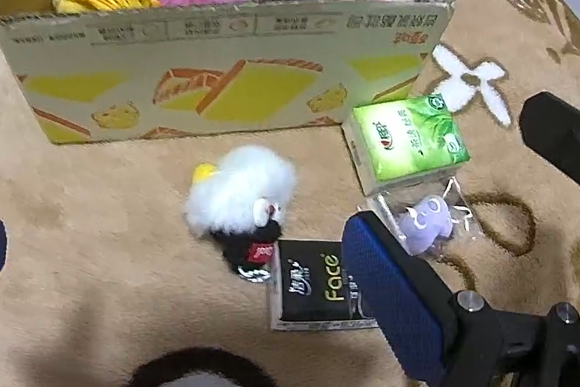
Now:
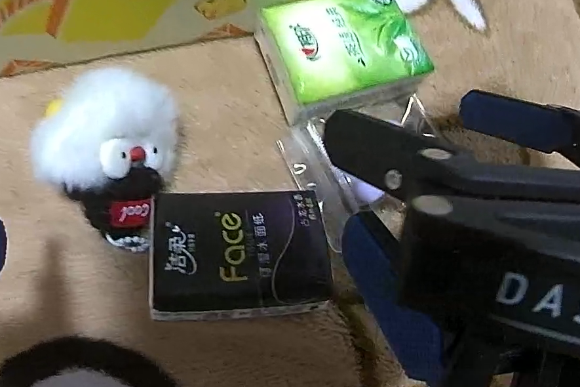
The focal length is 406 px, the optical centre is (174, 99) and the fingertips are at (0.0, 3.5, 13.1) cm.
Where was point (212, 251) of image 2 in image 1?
[320, 280]
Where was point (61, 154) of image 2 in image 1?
[226, 207]
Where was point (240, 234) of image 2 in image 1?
[338, 269]
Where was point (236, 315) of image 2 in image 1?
[331, 326]
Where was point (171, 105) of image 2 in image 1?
[293, 176]
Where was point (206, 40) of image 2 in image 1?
[305, 127]
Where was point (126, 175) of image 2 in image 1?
[265, 225]
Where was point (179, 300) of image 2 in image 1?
[297, 314]
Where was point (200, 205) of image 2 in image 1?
[309, 249]
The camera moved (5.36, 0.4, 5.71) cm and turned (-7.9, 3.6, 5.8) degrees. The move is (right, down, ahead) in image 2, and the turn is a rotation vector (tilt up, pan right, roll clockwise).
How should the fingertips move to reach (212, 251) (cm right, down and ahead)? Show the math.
Match in image 1: (320, 280)
Lens distortion: too large to triangulate
Depth: about 13.1 cm
Right of the camera: about 1.3 cm
Down from the camera: about 5.2 cm
From the fingertips = (right, down, depth) - fingertips = (1.3, 5.2, 13.1) - (0.0, 3.5, 13.1) = (1.3, 1.7, 0.0) cm
Is that point where the fingertips would close? maybe
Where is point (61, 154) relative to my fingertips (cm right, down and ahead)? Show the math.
Match in image 1: (226, 207)
Lens distortion: small
Without the rotation = (226, 207) rotated by (7.9, -3.6, -5.8) degrees = (207, 144)
Parallax in x = 207 - 61 = 146 px
Pixels from centre = 207 - 174 = 33 px
Depth = (focal length * move right - pixels from centre * move ahead) / parallax = (406 * 5.36 - 33 * 5.71) / 146 = (2176.16 - 188.43) / 146 = 1987.73 / 146 = 13.6 cm
Right of the camera = (x - centre x) * depth / focal length = (61 - 174) * 13.6 / 406 = -3.8 cm
Down from the camera = (y - centre y) * depth / focal length = (154 - 99) * 13.6 / 406 = 1.8 cm
From the fingertips = (right, down, depth) - fingertips = (-3.8, 1.8, 13.6) - (0.0, 3.5, 13.1) = (-3.8, -1.7, 0.5) cm
Is that point where the fingertips would close? maybe
